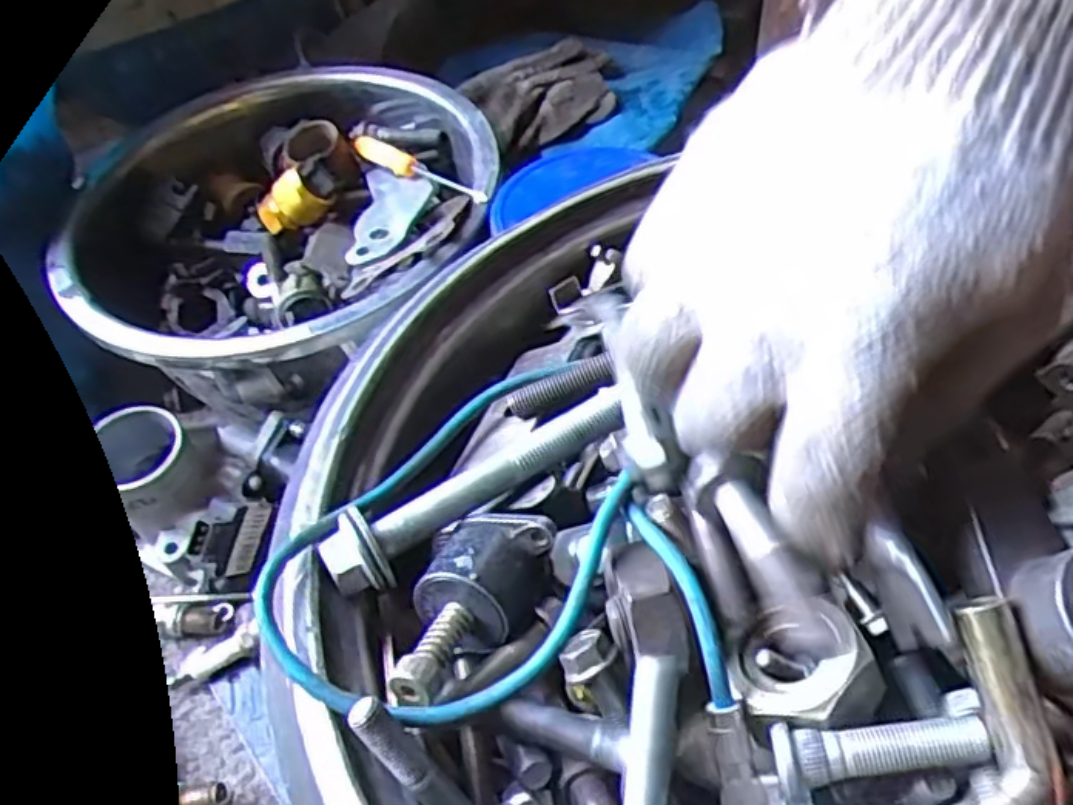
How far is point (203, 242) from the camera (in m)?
0.487
